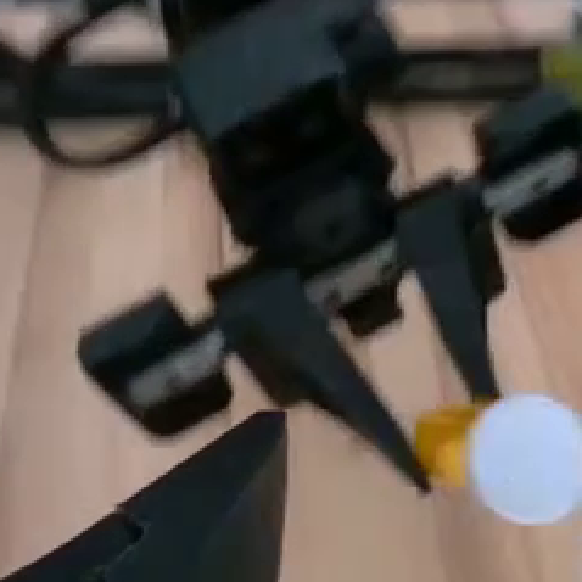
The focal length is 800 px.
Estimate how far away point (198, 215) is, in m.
0.60
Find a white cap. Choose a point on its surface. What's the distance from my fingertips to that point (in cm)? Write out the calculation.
Where the fingertips would meet: at (452, 442), depth ≈ 10.9 cm
White cap: at (532, 432), depth ≈ 15.7 cm
Ahead = object depth - fingertip depth = 15.7 - 10.9 = 4.8 cm
Right of the fingertips ≈ 2.0 cm
Down from the fingertips ≈ 0.6 cm
Distance = √(ahead² + right² + down²) = √(4.8² + 2.0² + 0.6²) = 5.2 cm
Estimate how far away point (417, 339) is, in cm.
53.7
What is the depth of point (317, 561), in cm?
43.6
